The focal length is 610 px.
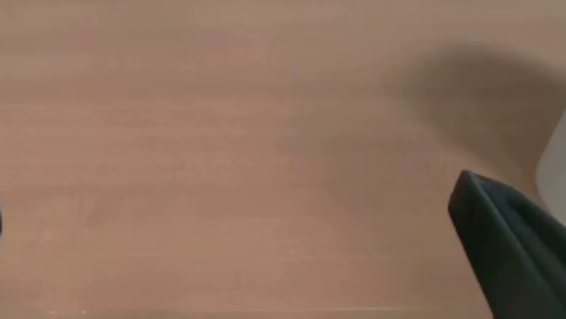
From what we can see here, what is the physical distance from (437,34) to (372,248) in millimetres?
358

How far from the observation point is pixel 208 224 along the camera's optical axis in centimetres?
44.2

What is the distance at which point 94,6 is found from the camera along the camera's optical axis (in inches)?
28.13

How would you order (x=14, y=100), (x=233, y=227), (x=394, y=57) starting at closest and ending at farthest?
1. (x=233, y=227)
2. (x=14, y=100)
3. (x=394, y=57)

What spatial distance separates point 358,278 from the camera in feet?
1.36

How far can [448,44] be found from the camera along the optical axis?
27.73 inches

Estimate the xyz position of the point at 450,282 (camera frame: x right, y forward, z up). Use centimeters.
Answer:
(11.0, 42.1, -8.2)

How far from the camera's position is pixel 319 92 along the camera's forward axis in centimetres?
60.0

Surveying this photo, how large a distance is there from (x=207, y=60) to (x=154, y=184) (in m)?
0.20

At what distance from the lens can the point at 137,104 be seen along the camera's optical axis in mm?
556

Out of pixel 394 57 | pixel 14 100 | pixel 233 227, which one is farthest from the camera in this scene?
pixel 394 57

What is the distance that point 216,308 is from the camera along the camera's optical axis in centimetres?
38.1

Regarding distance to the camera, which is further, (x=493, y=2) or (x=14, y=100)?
(x=493, y=2)

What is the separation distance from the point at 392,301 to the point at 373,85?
270mm

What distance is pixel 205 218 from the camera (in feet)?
1.47

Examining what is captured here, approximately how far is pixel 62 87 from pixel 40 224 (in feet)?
0.62

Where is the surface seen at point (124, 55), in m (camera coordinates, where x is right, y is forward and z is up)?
(-0.164, 0.627, 0.108)

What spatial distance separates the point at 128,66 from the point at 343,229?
29.2 centimetres

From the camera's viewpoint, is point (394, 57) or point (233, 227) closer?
point (233, 227)

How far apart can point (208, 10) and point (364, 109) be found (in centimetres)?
25.0

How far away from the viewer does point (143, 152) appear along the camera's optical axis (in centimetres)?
50.1

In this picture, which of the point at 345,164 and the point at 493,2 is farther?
the point at 493,2

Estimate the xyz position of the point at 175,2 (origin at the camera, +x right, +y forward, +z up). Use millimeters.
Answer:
(-129, 734, 185)
